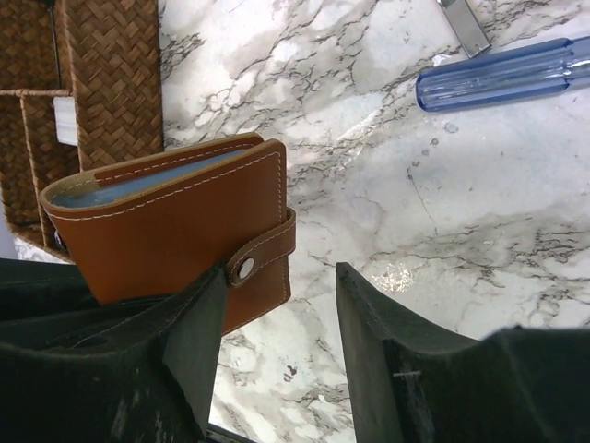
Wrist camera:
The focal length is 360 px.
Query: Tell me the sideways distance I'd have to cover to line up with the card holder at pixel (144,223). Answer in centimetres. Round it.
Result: Left by 4 cm
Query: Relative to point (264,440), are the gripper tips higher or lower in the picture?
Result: Higher
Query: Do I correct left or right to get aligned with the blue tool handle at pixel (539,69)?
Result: Right
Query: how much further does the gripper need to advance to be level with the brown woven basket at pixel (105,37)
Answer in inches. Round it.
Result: ~8 in
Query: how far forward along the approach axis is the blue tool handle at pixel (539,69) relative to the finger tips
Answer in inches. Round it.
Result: ~3 in
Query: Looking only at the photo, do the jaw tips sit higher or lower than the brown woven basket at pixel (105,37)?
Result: Lower
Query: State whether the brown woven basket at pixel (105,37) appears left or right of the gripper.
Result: Left
